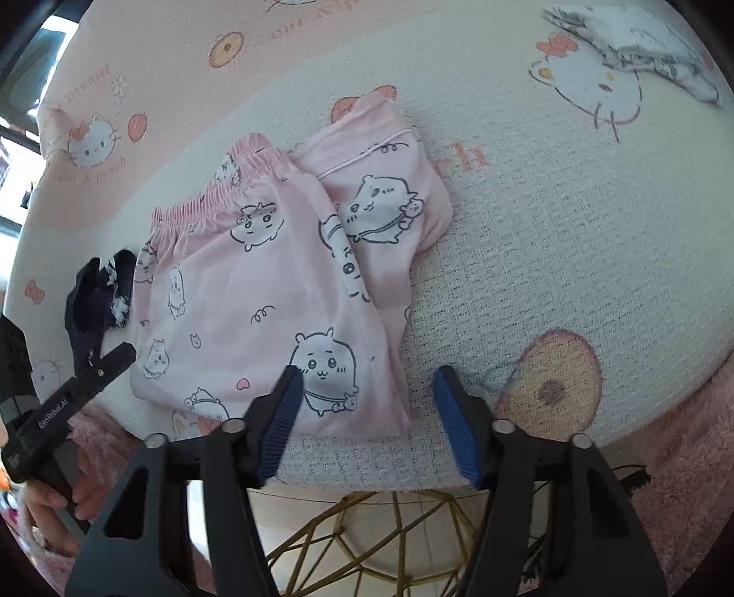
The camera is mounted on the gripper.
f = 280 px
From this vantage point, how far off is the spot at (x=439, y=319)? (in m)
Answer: Looks like 0.131m.
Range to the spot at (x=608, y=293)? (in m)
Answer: 0.098m or so.
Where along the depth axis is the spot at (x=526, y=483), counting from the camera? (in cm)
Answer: It's roughly 5.2cm from the lens.
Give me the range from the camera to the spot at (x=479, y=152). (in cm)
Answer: About 13.6cm from the camera.
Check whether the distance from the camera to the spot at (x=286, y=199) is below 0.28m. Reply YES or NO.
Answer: YES
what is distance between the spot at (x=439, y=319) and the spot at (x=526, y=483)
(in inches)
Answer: Roughly 3.5in in a straight line.
